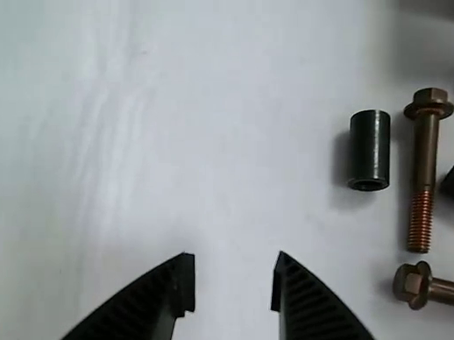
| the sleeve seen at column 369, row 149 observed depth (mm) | 175 |
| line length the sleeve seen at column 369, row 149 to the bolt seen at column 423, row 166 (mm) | 25 |
